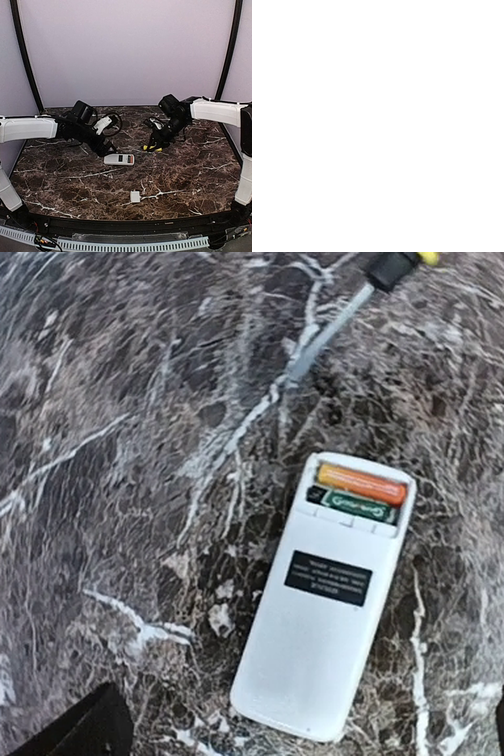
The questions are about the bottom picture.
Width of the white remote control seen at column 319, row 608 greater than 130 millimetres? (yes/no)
no

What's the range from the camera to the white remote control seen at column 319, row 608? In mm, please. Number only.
193

